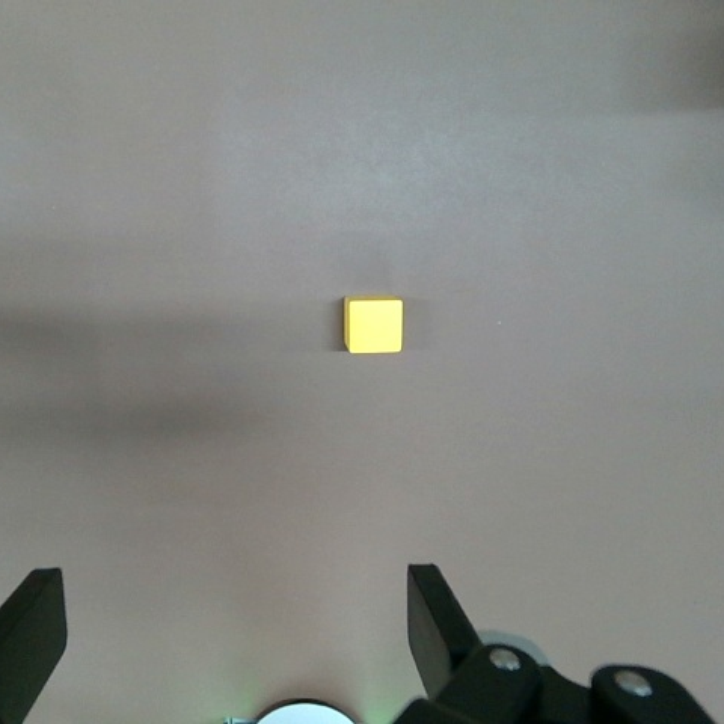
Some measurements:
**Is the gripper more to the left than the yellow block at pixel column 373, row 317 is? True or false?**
True

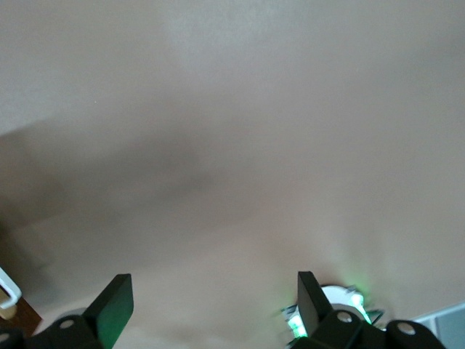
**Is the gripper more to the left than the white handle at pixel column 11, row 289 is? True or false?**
False

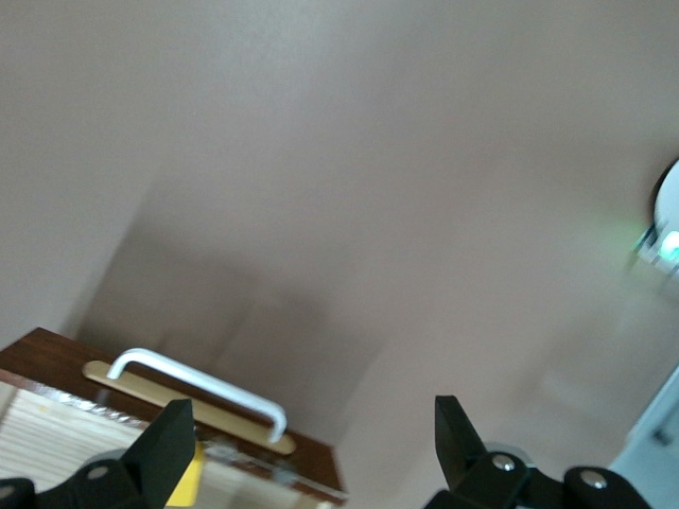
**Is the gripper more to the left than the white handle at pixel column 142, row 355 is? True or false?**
False

